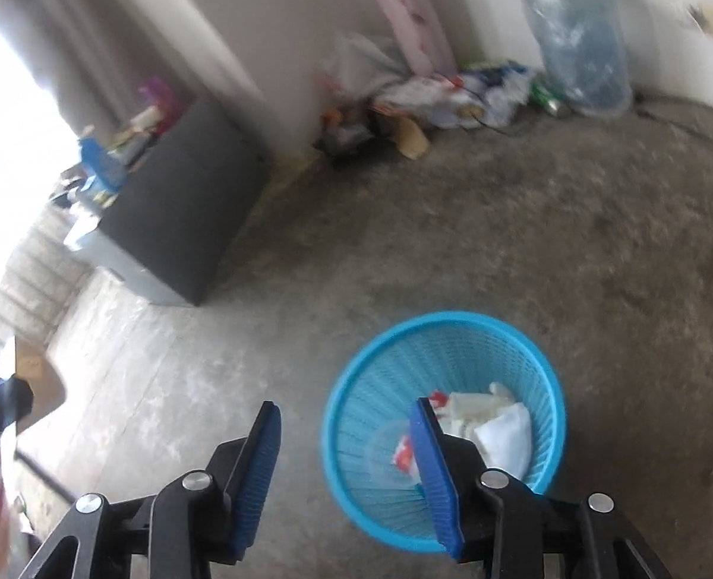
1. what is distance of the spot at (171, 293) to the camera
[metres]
0.966
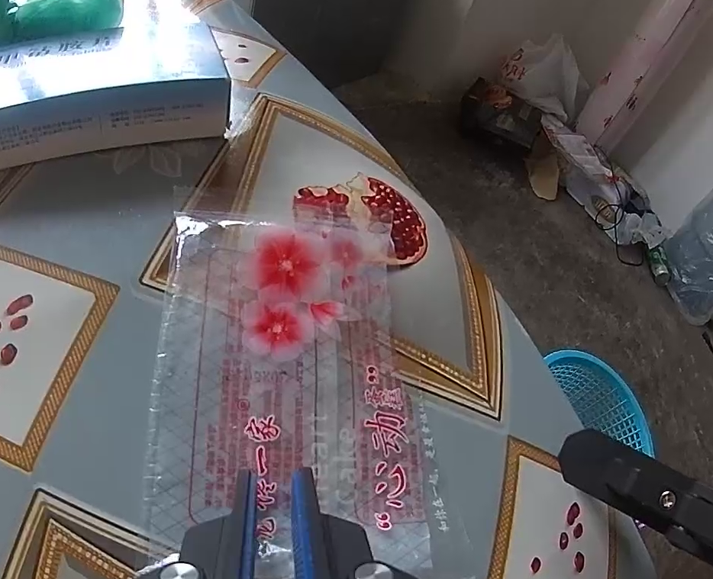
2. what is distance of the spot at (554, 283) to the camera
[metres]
0.964
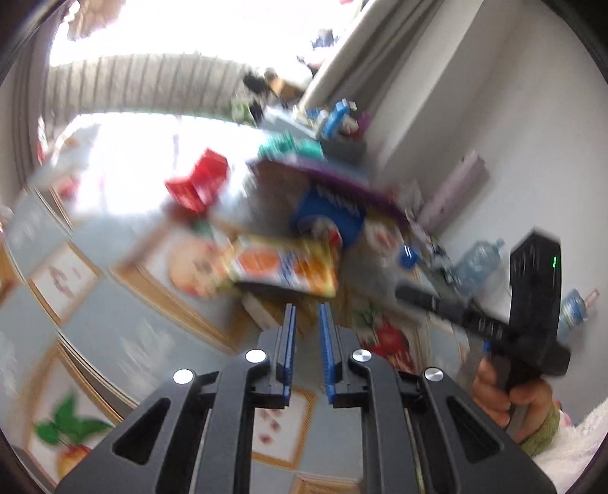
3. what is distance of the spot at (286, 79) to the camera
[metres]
1.225
